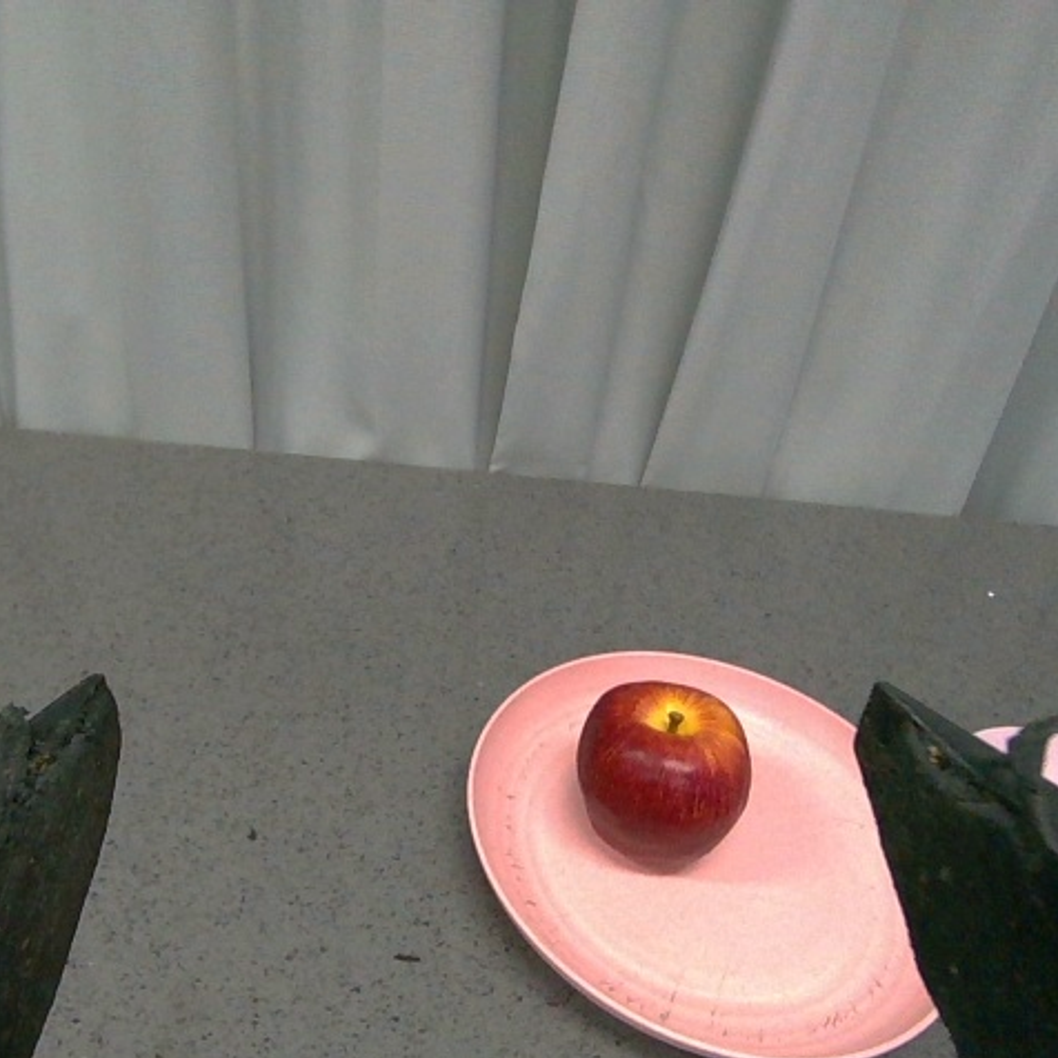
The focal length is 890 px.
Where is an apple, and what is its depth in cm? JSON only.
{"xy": [663, 754], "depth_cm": 38.3}
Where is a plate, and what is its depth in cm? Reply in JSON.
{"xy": [767, 954], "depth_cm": 38.3}
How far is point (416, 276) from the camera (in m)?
0.666
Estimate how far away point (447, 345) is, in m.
0.693
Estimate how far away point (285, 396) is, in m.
0.743
